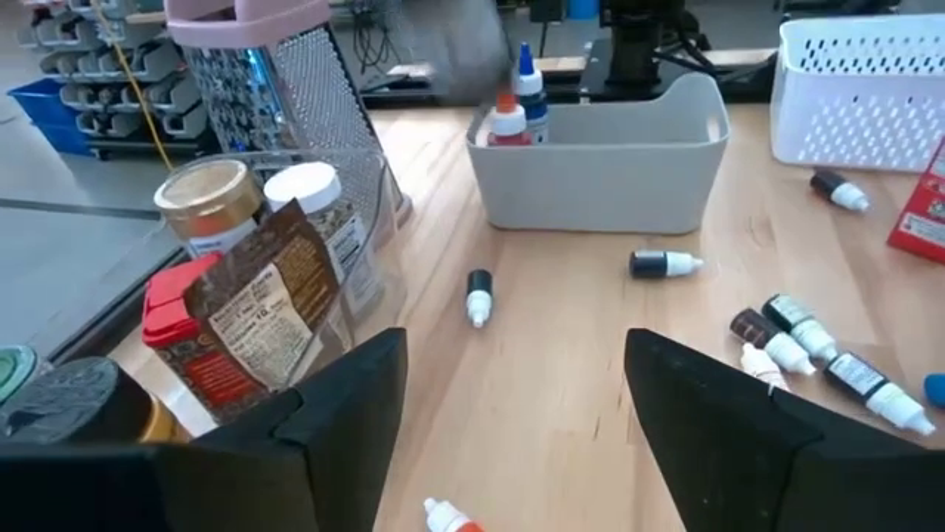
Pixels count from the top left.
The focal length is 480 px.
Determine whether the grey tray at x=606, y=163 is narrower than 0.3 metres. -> yes
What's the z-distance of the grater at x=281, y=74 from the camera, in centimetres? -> 32.4 centimetres
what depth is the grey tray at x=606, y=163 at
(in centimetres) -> 33.1 centimetres
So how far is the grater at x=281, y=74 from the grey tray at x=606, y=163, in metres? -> 0.231 metres
